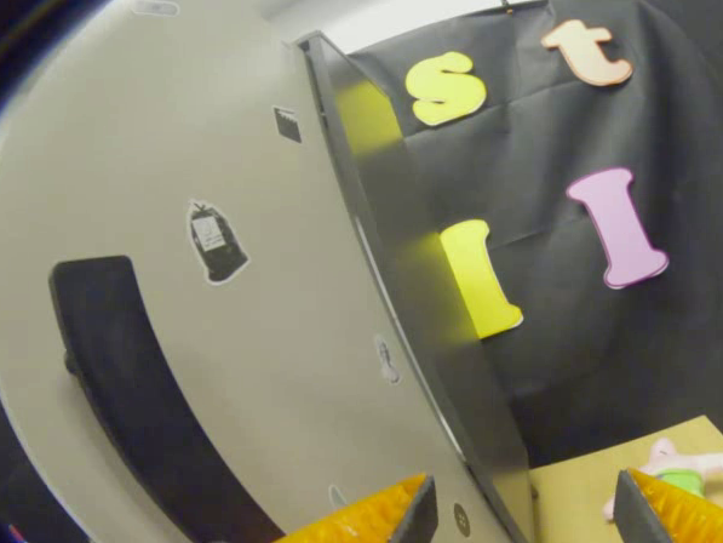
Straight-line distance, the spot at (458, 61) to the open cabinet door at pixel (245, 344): 44.3 in.
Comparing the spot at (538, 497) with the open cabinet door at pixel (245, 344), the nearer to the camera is the open cabinet door at pixel (245, 344).
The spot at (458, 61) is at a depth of 38.7 in.
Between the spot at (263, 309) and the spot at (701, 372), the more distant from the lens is the spot at (701, 372).
